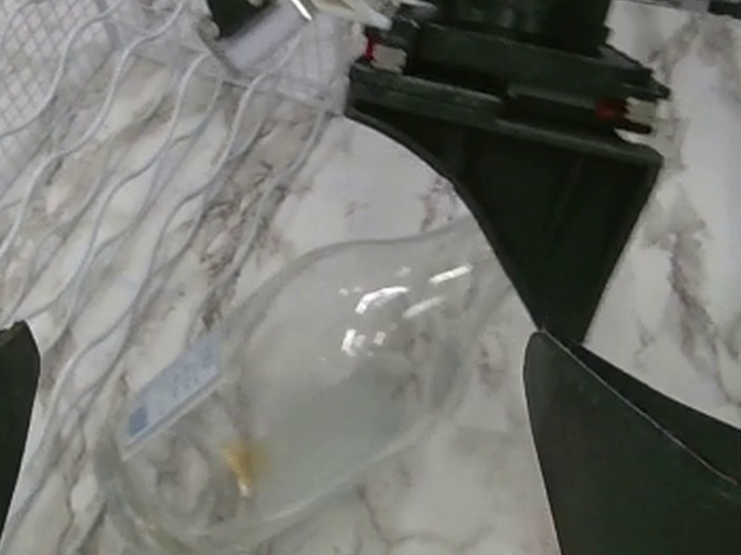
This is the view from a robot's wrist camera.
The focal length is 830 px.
Tell me the sideways distance I'd have to cover to line up with the bottle @ (331, 369). Tell me briefly. Answer: That's 0.016 m to the right.
How far forward of the tool tip is the bottle @ (331, 369), along the tool axis? Tell me briefly. Answer: About 0.172 m, forward only.
